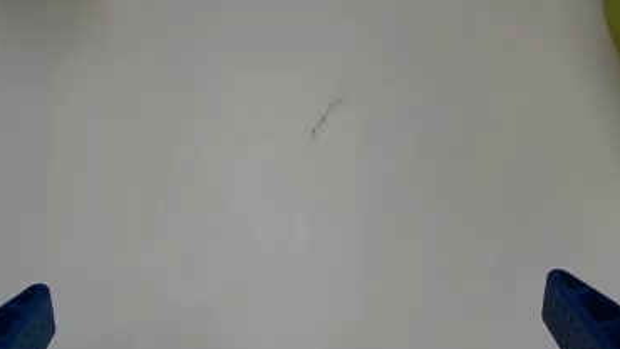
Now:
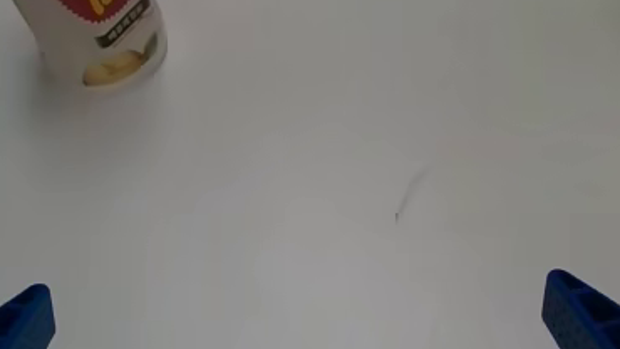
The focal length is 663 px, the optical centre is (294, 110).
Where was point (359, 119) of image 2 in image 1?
[296, 38]
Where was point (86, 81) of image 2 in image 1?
out of view
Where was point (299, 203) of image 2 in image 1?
[227, 107]
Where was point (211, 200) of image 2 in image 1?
[148, 93]
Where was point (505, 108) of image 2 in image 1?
[433, 47]
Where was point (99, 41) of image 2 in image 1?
out of view
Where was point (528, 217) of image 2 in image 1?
[432, 149]
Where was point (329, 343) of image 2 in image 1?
[234, 233]
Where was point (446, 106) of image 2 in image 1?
[379, 38]
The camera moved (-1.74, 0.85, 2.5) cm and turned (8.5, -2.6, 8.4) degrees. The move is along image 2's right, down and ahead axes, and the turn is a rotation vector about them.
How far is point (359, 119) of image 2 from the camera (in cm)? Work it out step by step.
In image 1: (296, 38)
Lens distortion: small
Corrected for the turn = (296, 38) rotated by (-8.5, 2.6, -8.4) degrees = (323, 135)
Parallax in x = 323 - 359 = -36 px
Pixels from centre = 323 - 294 = 29 px
Depth = (focal length * move right - pixels from centre * move ahead) / parallax = (663 * (-1.74) - 29 * 2.5) / (-36) = (-1153.62 - 72.5) / (-36) = -1226.12 / (-36) = 34.1 cm
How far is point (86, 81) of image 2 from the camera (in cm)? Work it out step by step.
In image 1: out of view, so can't triangulate
Depth ~ 34.1 cm
